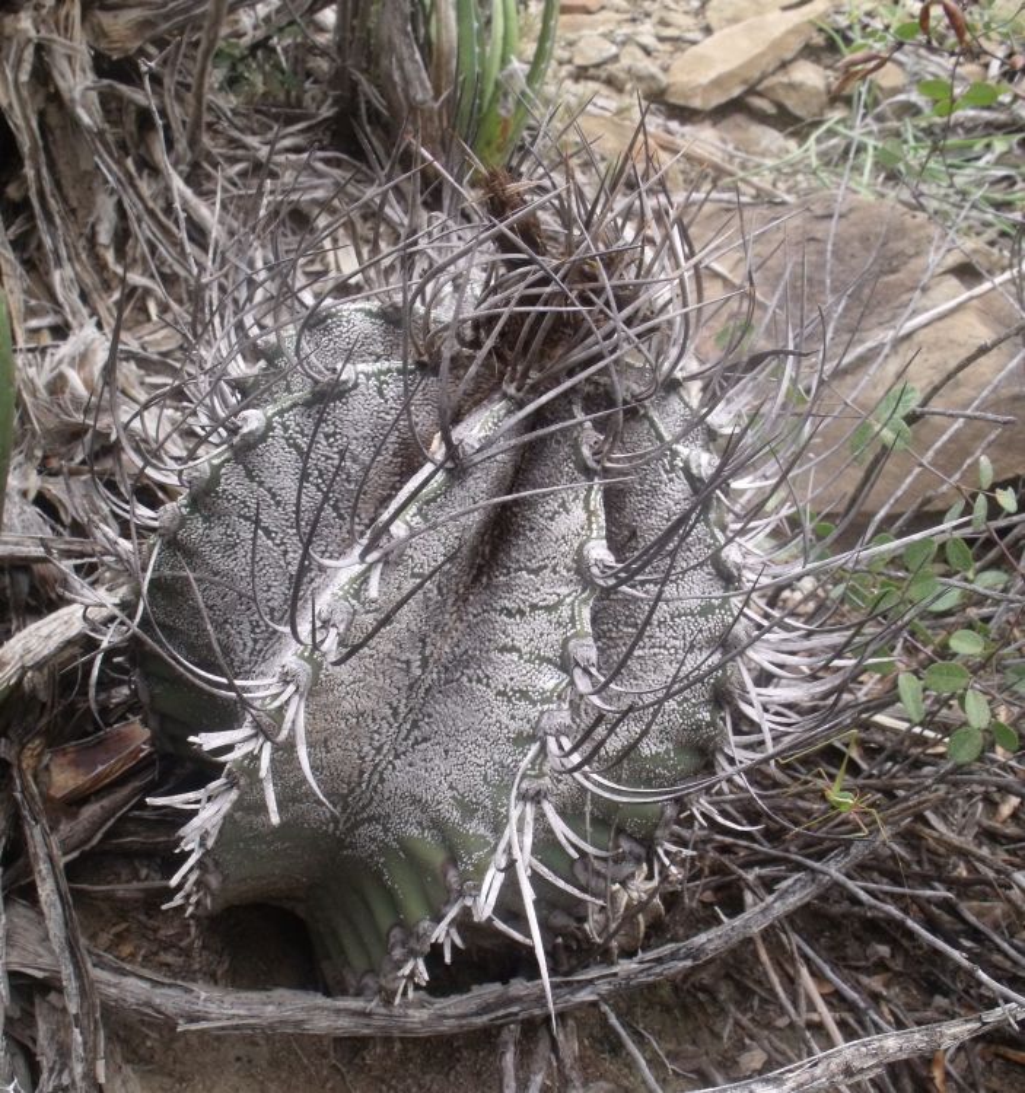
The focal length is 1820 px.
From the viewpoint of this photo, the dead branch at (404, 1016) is 47 cm away.
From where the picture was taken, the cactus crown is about 45 cm away.
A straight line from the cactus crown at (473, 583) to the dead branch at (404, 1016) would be 12 cm long.
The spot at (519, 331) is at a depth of 45 cm.
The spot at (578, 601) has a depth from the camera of 43 cm.
